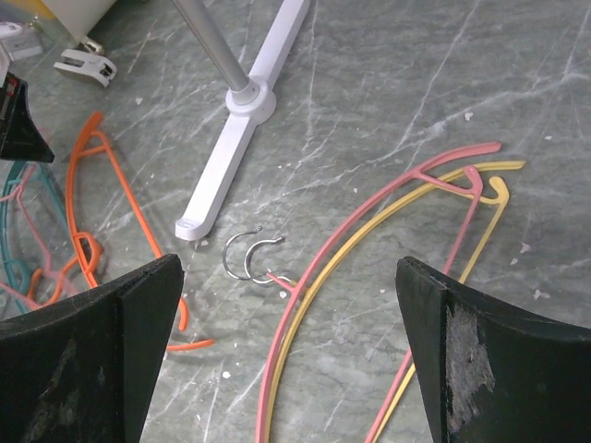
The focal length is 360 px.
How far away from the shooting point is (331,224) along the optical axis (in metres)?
0.378

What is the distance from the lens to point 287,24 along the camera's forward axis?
46.8 centimetres

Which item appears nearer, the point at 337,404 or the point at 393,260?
the point at 337,404

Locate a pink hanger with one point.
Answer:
(349,221)

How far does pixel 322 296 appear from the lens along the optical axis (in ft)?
1.162

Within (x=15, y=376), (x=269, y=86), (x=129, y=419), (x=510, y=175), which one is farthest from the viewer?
(x=269, y=86)

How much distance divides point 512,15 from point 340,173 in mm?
267

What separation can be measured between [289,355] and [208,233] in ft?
0.536

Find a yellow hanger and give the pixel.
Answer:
[296, 323]

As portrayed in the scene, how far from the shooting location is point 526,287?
12.20 inches

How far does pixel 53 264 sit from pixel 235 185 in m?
0.263

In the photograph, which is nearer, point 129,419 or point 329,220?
point 129,419

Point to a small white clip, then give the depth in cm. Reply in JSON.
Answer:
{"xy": [83, 64], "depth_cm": 54.6}

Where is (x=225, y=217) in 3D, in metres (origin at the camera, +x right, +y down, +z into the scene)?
(-0.088, -0.002, 0.416)

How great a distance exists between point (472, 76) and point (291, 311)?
1.039ft

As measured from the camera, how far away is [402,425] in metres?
0.300

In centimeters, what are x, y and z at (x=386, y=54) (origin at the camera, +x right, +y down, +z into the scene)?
(10.1, -19.7, 43.4)

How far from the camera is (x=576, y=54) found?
0.370 metres

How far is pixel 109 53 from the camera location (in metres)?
0.579

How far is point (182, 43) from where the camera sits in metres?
0.539
